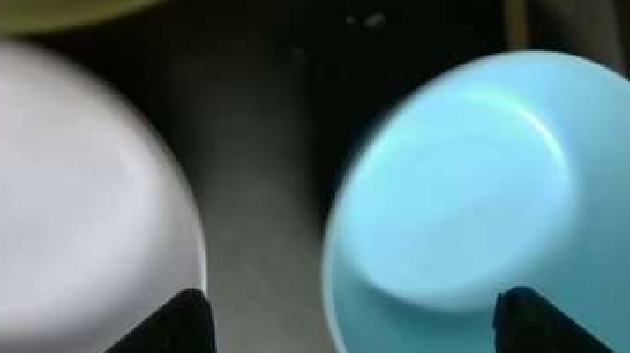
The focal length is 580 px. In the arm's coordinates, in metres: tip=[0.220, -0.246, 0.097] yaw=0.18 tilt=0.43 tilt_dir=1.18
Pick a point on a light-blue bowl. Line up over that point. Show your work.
Light-blue bowl: pixel (519, 180)
Spot straight below the gripper: (274, 188)
Error right in the picture ≈ 0.089 m
Error up in the picture ≈ 0.000 m
Picture right, in the arm's axes = (cos(yaw), sin(yaw)) = (cos(0.18), sin(0.18)) = (0.984, 0.179)
Picture up, in the arm's axes = (-sin(yaw), cos(yaw)) = (-0.179, 0.984)
Move = error right * picture right + error up * picture up = 0.089 * (0.984, 0.179) + 0.000 * (-0.179, 0.984) = (0.088, 0.016) m
Goal = tip + move = (0.220, -0.246) + (0.088, 0.016) = (0.308, -0.230) m
Distance to move = sqrt(0.088^2 + 0.016^2) = 0.089 m
Lined up to begin with (within 0.02 m)? 0.089 >= 0.02, so no
